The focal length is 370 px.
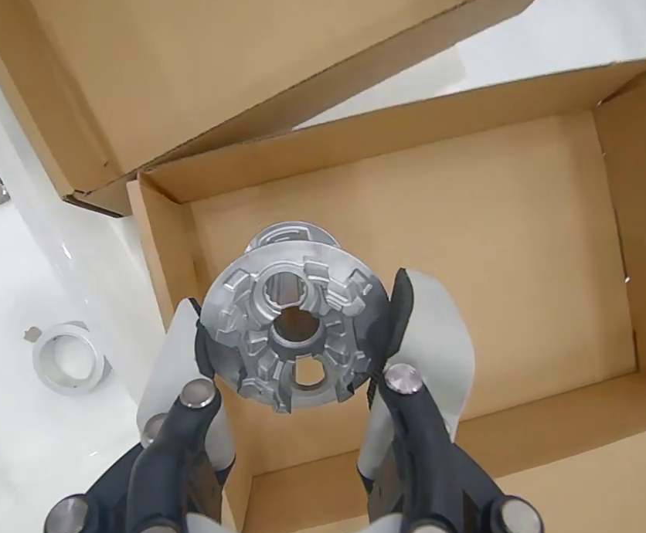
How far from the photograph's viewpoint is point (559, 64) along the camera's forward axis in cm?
26.5

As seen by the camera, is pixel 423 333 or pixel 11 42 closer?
pixel 423 333

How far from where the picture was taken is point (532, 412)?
9.68 inches

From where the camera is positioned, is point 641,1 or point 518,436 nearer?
point 518,436

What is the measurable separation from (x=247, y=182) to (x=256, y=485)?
0.199 m

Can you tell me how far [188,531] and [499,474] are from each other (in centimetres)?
19.2

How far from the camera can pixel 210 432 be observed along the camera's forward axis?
0.269 feet

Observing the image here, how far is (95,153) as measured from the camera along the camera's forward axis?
0.753 feet

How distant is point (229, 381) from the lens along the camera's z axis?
110mm

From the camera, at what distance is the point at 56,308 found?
249 millimetres

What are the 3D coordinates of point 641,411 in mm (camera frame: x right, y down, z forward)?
(192, 88, 219)

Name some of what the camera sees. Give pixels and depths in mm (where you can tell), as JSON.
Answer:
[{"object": "ring", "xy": [68, 358]}, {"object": "toothed metal hub", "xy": [293, 331], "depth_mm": 110}]

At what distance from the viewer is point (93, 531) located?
0.062 meters

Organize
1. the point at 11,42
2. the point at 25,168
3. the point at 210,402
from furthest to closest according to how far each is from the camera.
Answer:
1. the point at 25,168
2. the point at 11,42
3. the point at 210,402

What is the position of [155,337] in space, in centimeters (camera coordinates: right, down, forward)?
(-11.7, 5.1, 25.2)

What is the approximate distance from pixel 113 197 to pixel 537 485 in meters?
0.283

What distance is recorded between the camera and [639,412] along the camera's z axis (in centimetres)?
21.8

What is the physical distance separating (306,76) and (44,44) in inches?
6.94
